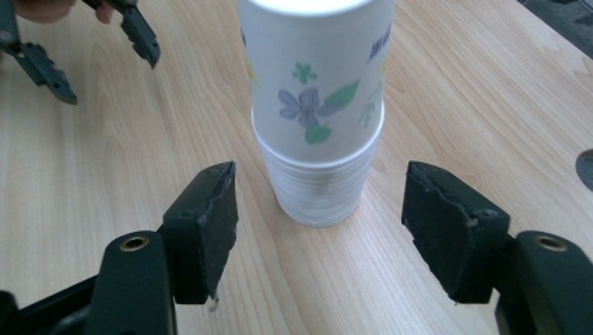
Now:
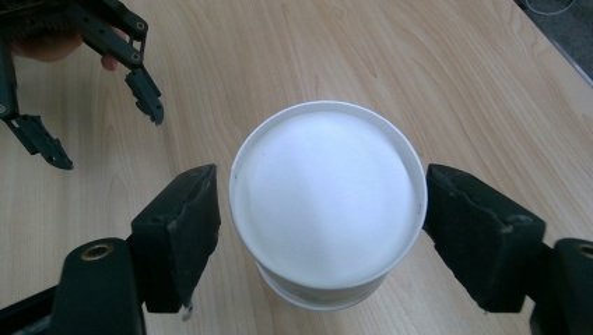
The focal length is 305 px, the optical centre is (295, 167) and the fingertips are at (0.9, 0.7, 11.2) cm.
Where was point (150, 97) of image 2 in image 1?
[146, 34]
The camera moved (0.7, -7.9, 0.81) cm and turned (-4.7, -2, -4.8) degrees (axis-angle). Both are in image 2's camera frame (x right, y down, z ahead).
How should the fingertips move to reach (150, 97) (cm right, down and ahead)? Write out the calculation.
In image 1: (146, 34)
Lens distortion: small
Corrected for the turn = (146, 34) rotated by (4.7, 2, 4.8) degrees = (166, -7)
Disparity in y = -7 - 97 = -104 px
Pixels from centre = -7 - 167 = -174 px
Depth = (focal length * move down - pixels from centre * move ahead) / disparity = (305 * (-7.9) - (-174) * 0.81) / (-104) = (-2409.5 - (-140.94)) / (-104) = -2268.56 / (-104) = 21.8 cm
Right of the camera ≈ -10.5 cm
Down from the camera ≈ -5.1 cm
Offset = (right, down, depth) - fingertips = (-10.5, -5.1, 21.8) - (0.9, 0.7, 11.2) = (-11.4, -5.8, 10.6) cm
Is that point where the fingertips would close? no
